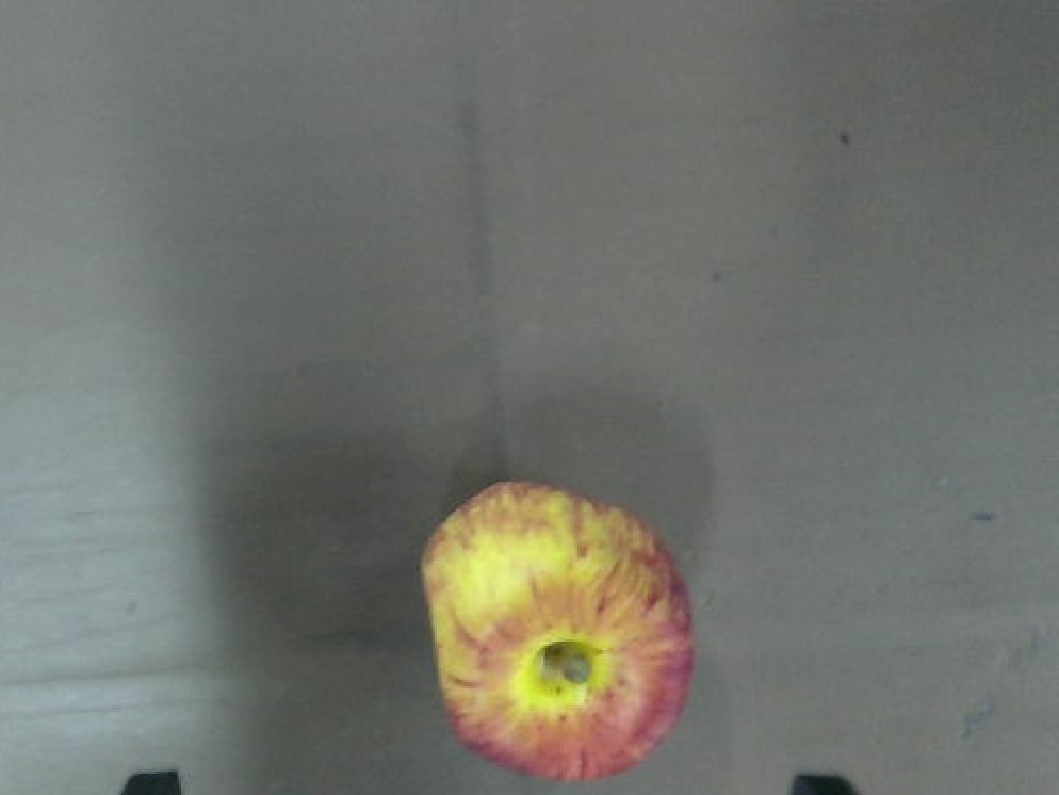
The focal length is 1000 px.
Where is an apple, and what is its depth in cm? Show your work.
Position in the image: (555, 593)
Endpoints: (538, 485), (586, 778)
Apparent size = sqrt((586 - 538)**2 + (778 - 485)**2) = 297 px
Real size ~ 7.0 cm
Depth = focal length * real size / apparent size = 1000 * 7.0 / 297 = 23.6 cm
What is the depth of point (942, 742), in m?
0.303
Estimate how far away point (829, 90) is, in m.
0.268
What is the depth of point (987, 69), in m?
0.267
